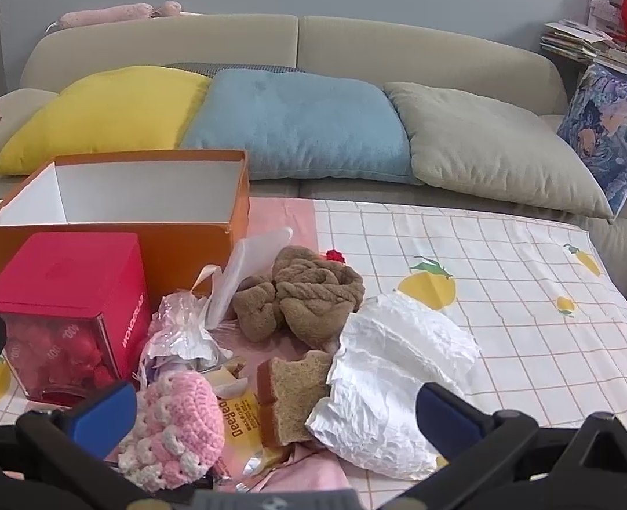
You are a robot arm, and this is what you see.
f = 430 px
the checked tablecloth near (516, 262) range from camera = 0.605 m
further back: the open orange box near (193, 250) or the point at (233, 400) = the open orange box near (193, 250)
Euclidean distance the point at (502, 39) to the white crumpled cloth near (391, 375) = 1.559 m
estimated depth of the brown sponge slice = 0.300 m
